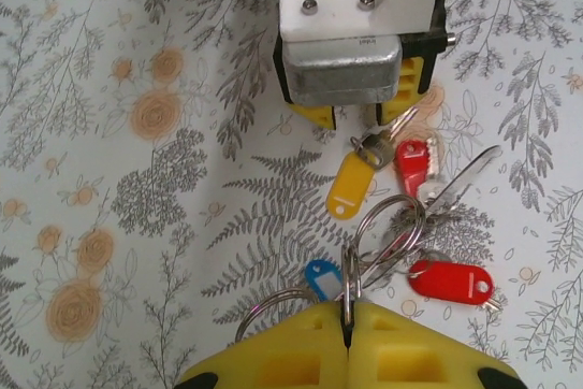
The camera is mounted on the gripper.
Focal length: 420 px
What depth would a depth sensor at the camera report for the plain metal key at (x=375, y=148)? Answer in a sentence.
From where the picture was taken, the plain metal key at (x=375, y=148) is about 11.0 in away.
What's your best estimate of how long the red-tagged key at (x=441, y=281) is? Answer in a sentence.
Based on the photo, the length of the red-tagged key at (x=441, y=281) is estimated at 1.9 in.
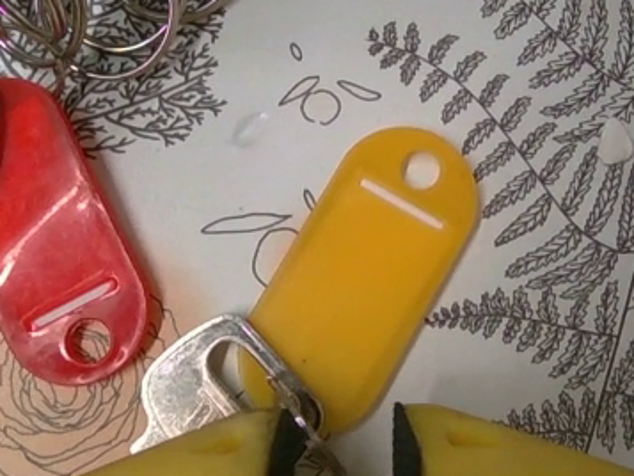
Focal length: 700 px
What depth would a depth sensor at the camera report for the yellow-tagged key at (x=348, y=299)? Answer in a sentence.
From where the picture was taken, the yellow-tagged key at (x=348, y=299) is about 4.1 in away.
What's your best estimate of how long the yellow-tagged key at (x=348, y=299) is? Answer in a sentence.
Based on the photo, the length of the yellow-tagged key at (x=348, y=299) is estimated at 1.7 in.
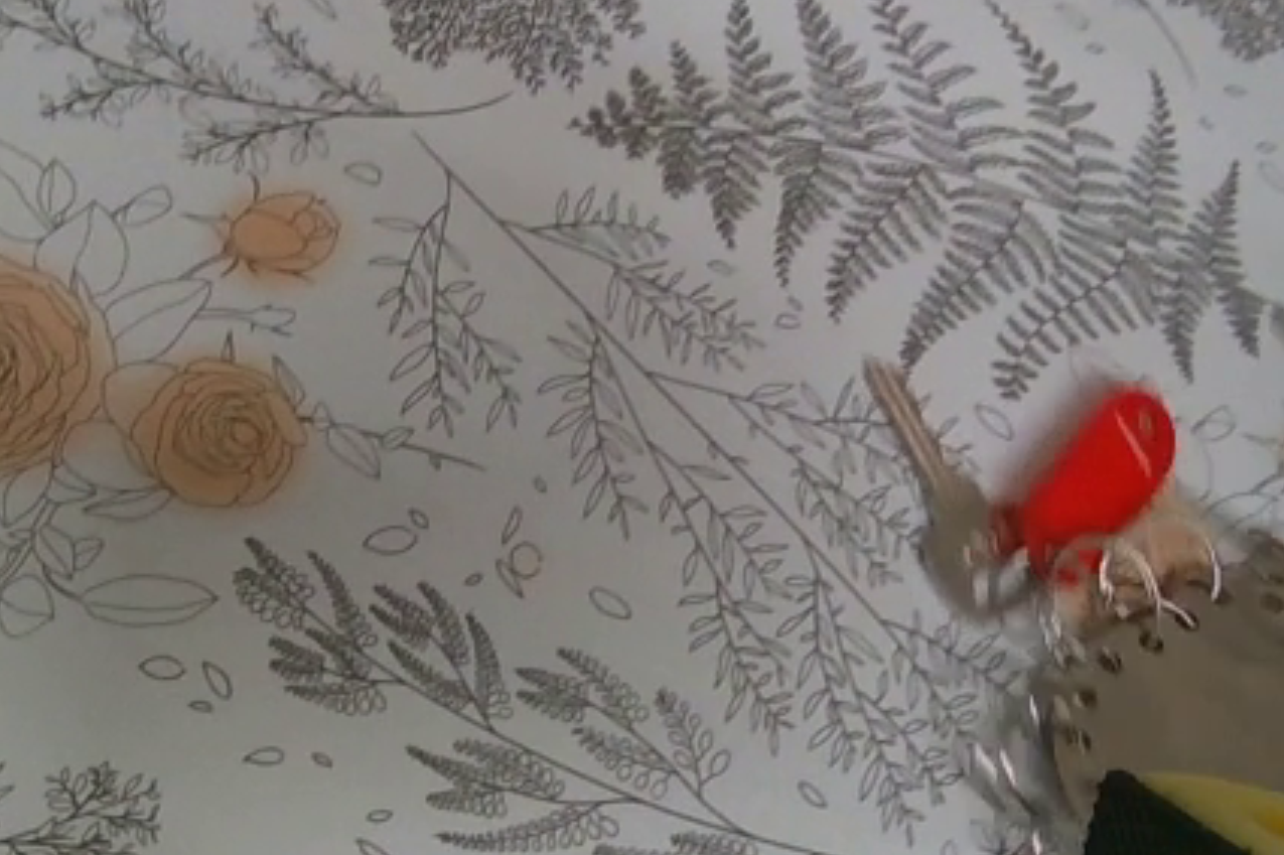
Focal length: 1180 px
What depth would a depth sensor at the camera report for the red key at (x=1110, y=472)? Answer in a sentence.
From where the picture was taken, the red key at (x=1110, y=472) is about 8.8 in away.
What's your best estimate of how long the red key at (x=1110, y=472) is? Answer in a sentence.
Based on the photo, the length of the red key at (x=1110, y=472) is estimated at 1.6 in.
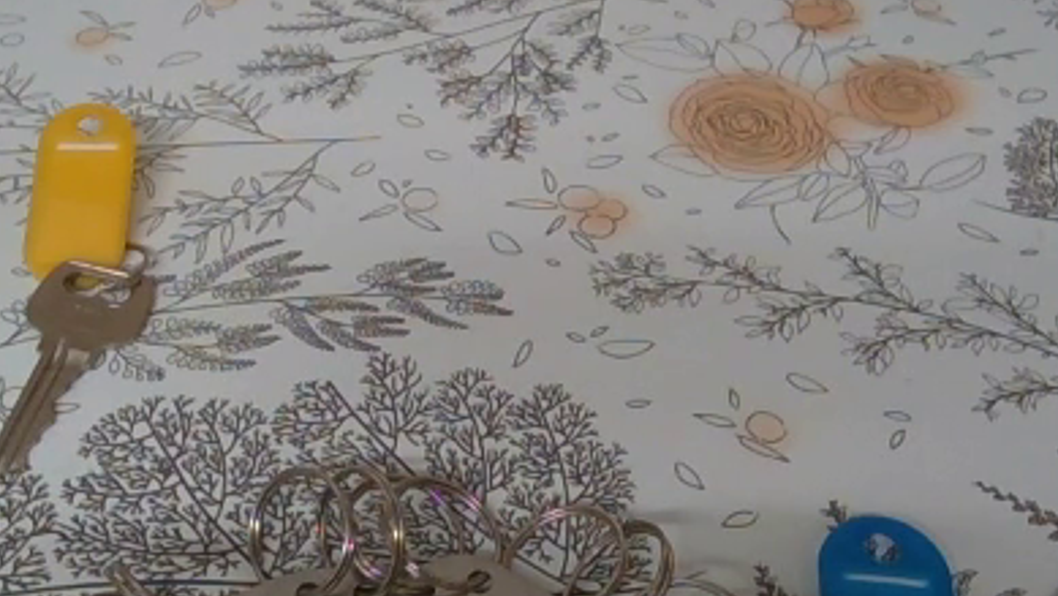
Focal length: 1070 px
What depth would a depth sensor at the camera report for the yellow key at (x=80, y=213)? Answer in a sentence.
From where the picture was taken, the yellow key at (x=80, y=213) is about 9.3 in away.
